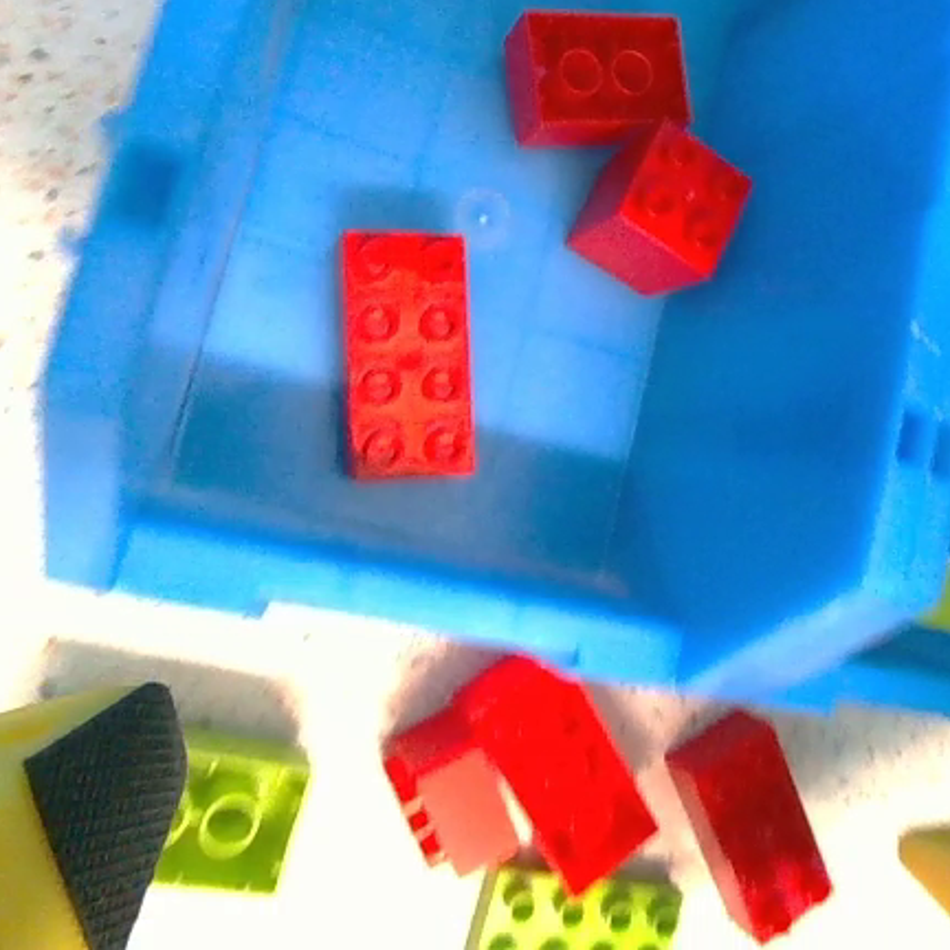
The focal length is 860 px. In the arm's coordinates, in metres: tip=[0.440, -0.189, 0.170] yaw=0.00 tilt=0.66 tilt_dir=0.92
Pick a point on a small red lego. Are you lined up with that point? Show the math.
Small red lego: at (592, 75)
Going straight down, the gripper lands at: (389, 596)
Offset right in the picture ≈ 0.061 m
Offset up in the picture ≈ 0.138 m
Picture right, in the arm's axes = (cos(yaw), sin(yaw)) = (cos(0.00), sin(0.00)) = (1.000, 0.000)
Picture up, in the arm's axes = (-sin(yaw), cos(yaw)) = (0.000, 1.000)
Move = offset right * picture right + offset up * picture up = 0.061 * (1.000, 0.000) + 0.138 * (0.000, 1.000) = (0.061, 0.138) m
Goal = tip + move = (0.440, -0.189) + (0.061, 0.138) = (0.501, -0.051) m
Length of the move = sqrt(0.061^2 + 0.138^2) = 0.151 m
Lined up (within 0.02 m)? 0.151 >= 0.02, so no
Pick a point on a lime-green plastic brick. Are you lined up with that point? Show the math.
Lime-green plastic brick: at (247, 786)
Going straight down, the gripper lands at: (389, 596)
Offset right in the picture ≈ -0.027 m
Offset up in the picture ≈ -0.050 m
Picture right, in the arm's axes = (cos(yaw), sin(yaw)) = (cos(0.00), sin(0.00)) = (1.000, 0.000)
Picture up, in the arm's axes = (-sin(yaw), cos(yaw)) = (0.000, 1.000)
Move = offset right * picture right + offset up * picture up = -0.027 * (1.000, 0.000) + (-0.050) * (0.000, 1.000) = (-0.027, -0.050) m
Goal = tip + move = (0.440, -0.189) + (-0.027, -0.050) = (0.413, -0.239) m
Length of the move = sqrt((-0.027)^2 + (-0.050)^2) = 0.057 m
Lined up (within 0.02 m)? 0.057 >= 0.02, so no
